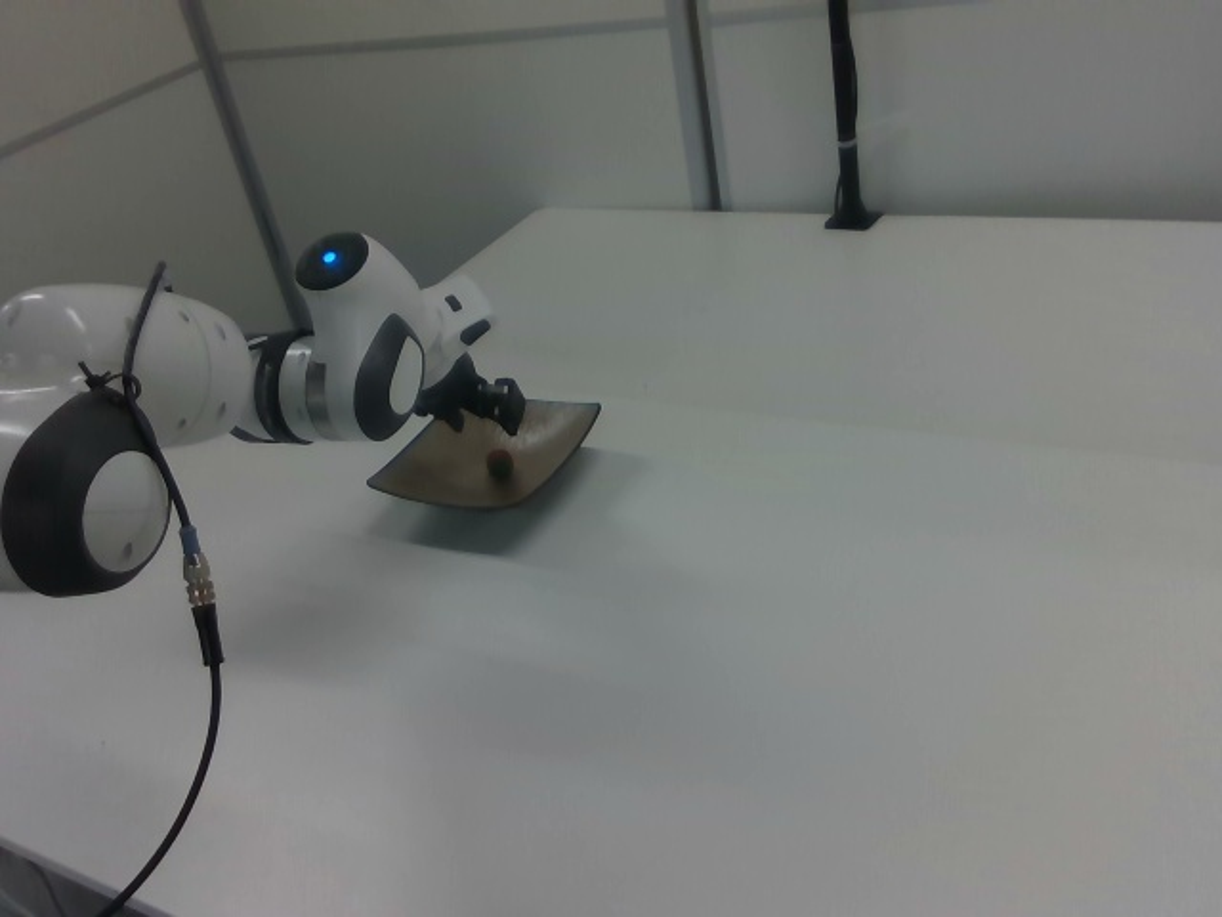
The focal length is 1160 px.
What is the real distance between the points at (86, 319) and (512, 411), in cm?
56.8
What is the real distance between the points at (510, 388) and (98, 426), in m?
0.598
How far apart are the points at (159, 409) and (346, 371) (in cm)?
25.7
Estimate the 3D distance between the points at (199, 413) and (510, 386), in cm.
46.0
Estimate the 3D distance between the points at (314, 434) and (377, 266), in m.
0.159
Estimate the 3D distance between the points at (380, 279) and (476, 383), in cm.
21.3
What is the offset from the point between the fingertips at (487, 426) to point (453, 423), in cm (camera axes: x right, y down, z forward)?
-3.8, -0.4, -1.0
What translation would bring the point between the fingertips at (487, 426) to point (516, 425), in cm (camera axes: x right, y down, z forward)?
3.5, -0.1, -3.2
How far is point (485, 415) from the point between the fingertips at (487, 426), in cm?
7.8
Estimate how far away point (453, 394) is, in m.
1.177
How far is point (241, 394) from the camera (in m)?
0.813
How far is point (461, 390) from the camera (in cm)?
118.2
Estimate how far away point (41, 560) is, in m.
0.615
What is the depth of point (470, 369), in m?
1.189
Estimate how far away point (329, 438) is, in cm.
103.0
